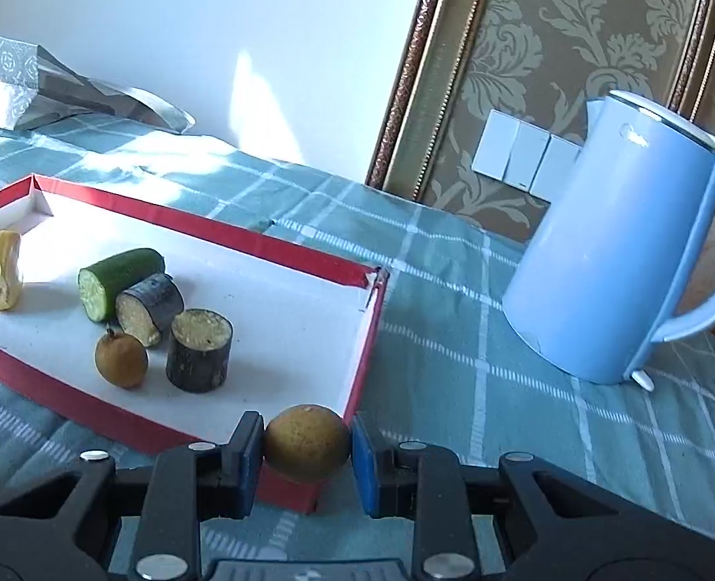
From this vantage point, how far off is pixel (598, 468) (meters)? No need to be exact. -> 0.30 m
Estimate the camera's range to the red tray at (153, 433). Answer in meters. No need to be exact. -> 0.20 m
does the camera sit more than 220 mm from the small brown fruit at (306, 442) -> nope
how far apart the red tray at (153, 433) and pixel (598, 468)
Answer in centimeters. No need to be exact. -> 29 cm
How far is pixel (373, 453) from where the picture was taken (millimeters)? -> 105 mm
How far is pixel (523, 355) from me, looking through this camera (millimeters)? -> 390 mm
